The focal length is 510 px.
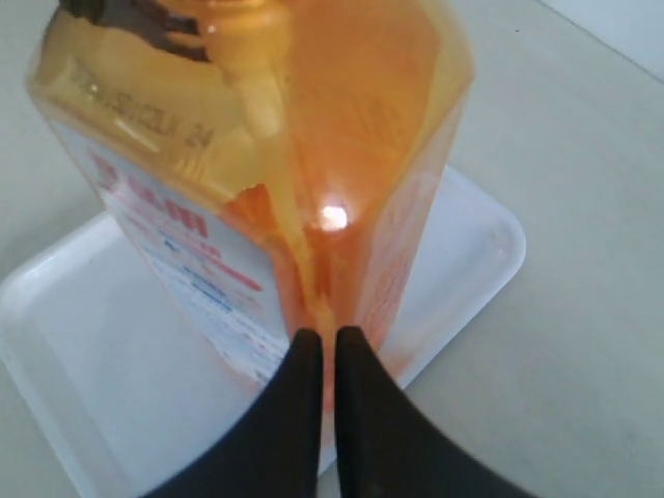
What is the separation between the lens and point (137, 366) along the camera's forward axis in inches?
10.47

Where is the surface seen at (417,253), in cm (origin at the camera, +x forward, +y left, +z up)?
(29.8, -5.1, -1.6)

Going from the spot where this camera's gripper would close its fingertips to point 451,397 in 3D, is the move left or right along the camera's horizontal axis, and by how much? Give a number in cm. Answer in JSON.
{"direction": "right", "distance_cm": 6.0}

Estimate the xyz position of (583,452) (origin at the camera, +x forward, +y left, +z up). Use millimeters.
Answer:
(239, -117, -105)

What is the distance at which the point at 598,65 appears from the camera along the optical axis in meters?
0.375

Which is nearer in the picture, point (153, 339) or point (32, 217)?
point (153, 339)

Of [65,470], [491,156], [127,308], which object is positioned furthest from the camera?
[491,156]

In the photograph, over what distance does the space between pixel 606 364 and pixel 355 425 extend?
0.232 m

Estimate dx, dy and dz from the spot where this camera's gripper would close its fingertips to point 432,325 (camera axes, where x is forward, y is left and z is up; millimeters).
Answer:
(152, -55, -20)

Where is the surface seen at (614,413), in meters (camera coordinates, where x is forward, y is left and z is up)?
(0.248, -0.136, -0.090)

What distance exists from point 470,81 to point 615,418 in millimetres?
233

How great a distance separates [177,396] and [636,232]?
10.66 inches

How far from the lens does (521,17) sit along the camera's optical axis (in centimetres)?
40.5

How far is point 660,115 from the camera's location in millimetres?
349

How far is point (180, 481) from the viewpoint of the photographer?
6.1cm

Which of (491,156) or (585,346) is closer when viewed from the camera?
(585,346)

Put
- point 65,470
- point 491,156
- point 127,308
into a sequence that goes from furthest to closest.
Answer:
point 491,156 → point 127,308 → point 65,470

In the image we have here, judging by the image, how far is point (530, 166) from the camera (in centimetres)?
32.8

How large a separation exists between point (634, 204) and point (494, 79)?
12.8 centimetres

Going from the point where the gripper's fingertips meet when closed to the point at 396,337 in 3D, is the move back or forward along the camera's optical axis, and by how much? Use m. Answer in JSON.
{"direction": "forward", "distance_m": 0.149}

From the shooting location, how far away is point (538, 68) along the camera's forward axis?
375 mm

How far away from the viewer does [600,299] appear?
0.917ft

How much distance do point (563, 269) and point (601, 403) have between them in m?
0.073

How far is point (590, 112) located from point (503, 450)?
0.769 ft

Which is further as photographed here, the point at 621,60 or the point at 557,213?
the point at 621,60

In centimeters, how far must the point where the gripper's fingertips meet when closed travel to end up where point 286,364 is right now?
2.6

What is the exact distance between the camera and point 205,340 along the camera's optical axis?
26.9 centimetres
